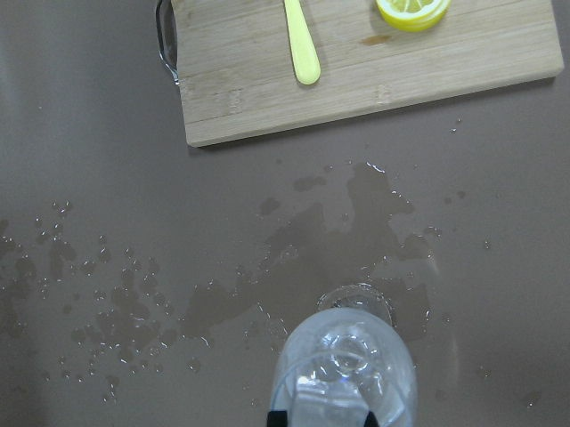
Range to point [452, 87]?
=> 13.7 in
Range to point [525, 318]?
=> 13.5 in
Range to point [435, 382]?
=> 13.9 in
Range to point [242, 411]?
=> 15.2 in
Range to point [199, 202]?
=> 15.9 in
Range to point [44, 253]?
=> 17.2 in
